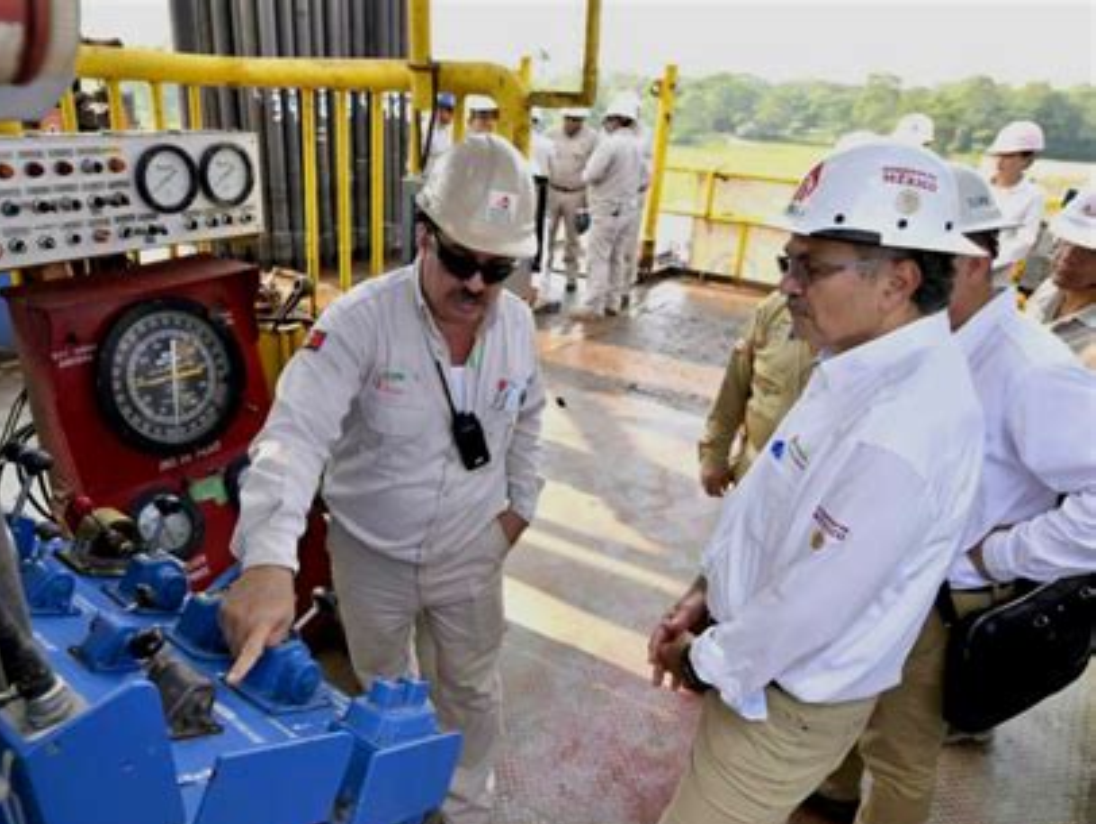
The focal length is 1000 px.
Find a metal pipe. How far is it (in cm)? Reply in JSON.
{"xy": [238, 68], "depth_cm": 248.2}
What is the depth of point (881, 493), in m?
1.381
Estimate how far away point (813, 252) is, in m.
1.522
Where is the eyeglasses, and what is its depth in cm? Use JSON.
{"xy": [816, 268], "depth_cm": 152.1}
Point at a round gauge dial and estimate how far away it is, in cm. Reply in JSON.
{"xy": [168, 376], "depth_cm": 213.6}
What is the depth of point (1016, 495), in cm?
182.5
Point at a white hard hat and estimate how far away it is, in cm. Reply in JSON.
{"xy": [881, 201], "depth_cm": 148.4}
